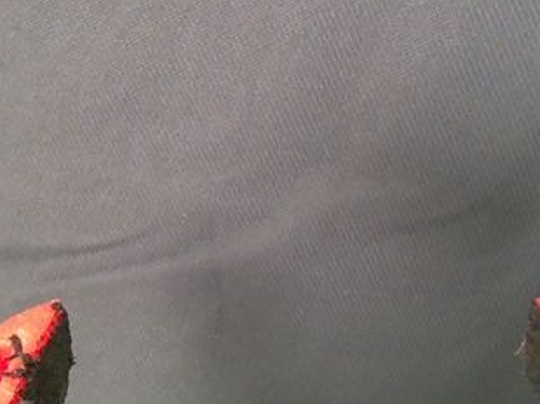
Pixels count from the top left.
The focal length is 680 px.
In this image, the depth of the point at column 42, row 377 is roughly 82 mm.
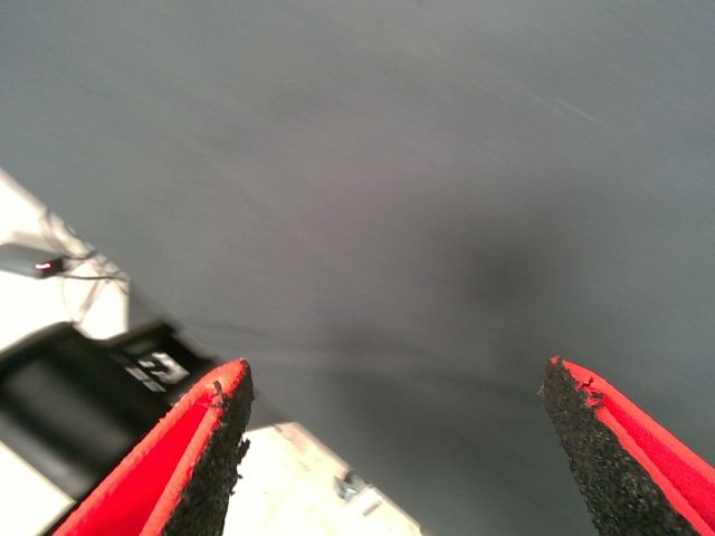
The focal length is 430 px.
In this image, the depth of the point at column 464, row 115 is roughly 132 mm.
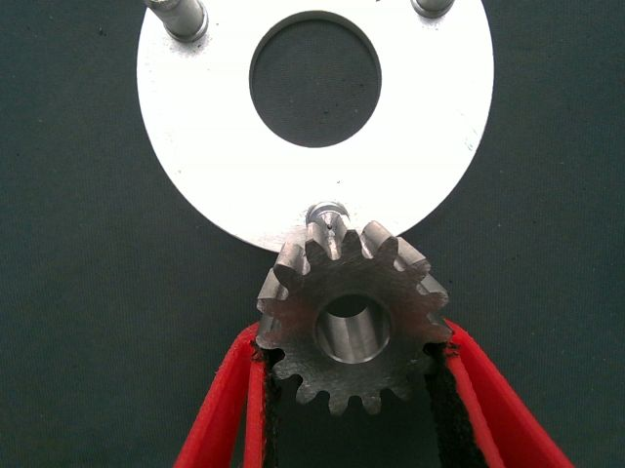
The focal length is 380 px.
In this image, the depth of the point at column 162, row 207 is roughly 157 mm.
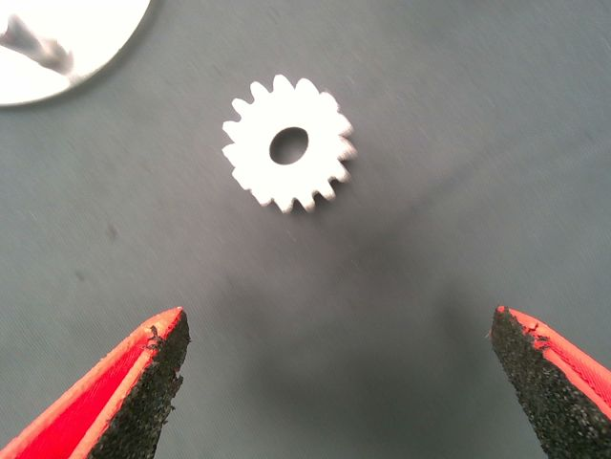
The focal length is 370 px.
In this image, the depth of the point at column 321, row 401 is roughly 159 mm.
